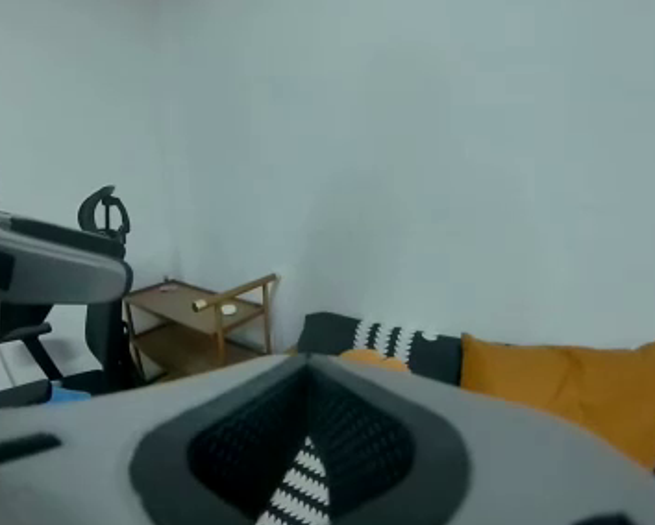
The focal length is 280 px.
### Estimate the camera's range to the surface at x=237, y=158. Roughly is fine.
about 105 cm

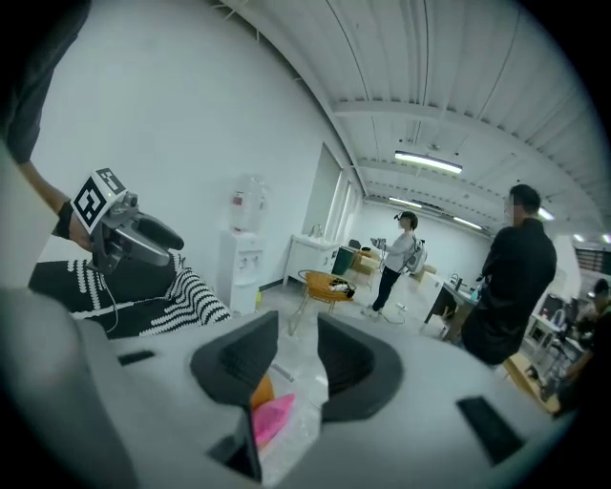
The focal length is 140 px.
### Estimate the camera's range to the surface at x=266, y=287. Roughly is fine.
about 195 cm

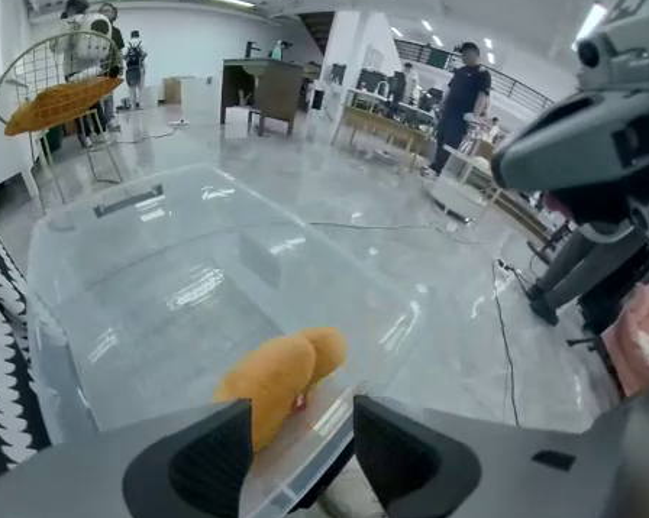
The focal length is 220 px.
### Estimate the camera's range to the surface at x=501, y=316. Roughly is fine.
about 90 cm

